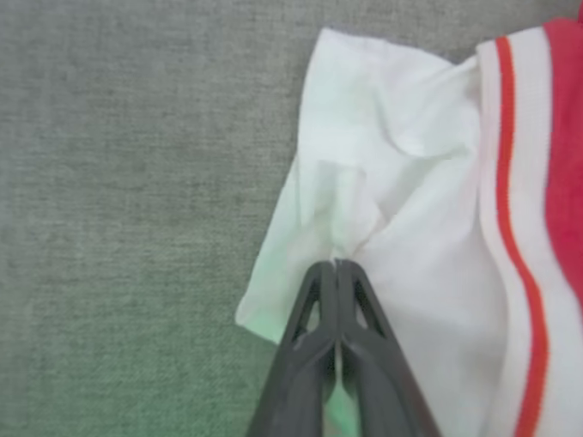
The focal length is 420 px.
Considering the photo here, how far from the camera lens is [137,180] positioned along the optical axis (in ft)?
0.353

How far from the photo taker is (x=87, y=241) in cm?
10.7

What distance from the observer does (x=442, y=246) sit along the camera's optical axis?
105 millimetres

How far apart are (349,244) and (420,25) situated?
0.213ft

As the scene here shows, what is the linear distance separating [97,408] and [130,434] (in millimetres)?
10

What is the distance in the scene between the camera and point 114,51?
0.366 feet

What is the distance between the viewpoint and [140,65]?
0.364ft

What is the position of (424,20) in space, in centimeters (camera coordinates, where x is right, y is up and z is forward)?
(3.7, 5.5, 11.2)

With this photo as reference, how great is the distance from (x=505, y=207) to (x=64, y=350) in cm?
11.6

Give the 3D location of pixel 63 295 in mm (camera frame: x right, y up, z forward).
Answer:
(-54, -18, 106)

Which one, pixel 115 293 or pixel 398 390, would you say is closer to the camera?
pixel 398 390

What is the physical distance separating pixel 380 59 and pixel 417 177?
0.033 metres

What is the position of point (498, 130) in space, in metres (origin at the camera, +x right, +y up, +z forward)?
(0.057, 0.024, 0.109)

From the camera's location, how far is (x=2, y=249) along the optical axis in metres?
0.106

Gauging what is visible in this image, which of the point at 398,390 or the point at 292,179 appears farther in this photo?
the point at 292,179

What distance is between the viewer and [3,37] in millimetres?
112

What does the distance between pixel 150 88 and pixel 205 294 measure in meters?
0.054

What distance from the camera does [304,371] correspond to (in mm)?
69

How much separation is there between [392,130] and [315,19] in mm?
37

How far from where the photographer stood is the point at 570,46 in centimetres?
11.2
